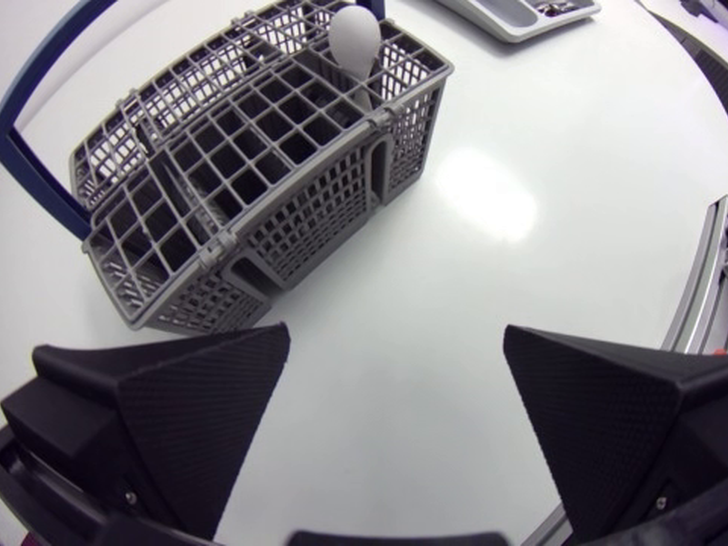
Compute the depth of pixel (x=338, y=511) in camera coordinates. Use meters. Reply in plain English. From the lens, pixel (x=338, y=511) is about 0.210 m away.
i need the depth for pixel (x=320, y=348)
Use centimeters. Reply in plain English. Relative to the camera, pixel (x=320, y=348) sits at a depth of 24.4 cm.
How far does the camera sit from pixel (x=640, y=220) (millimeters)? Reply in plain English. The estimated depth of pixel (x=640, y=220) from the camera is 261 mm.
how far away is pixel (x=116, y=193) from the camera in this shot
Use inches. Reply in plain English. From the viewpoint of this photo, pixel (x=116, y=193) is 5.8 in away.
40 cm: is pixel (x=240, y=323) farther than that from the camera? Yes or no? No
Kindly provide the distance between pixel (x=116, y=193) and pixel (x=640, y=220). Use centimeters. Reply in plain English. A straight line from pixel (x=116, y=193) to pixel (x=640, y=220) would be 42.8 cm long.
